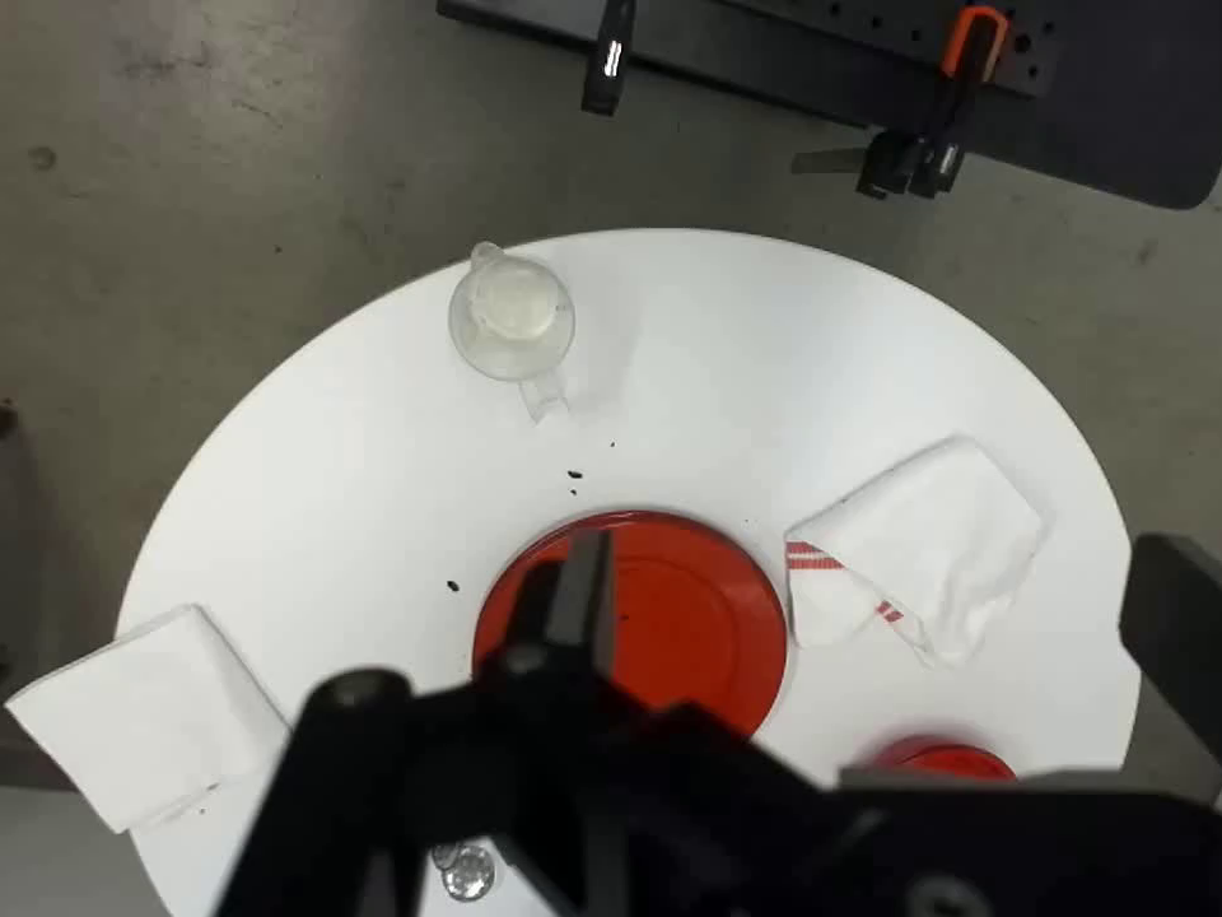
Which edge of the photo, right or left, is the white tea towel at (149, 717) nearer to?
left

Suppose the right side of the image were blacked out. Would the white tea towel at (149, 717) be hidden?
no

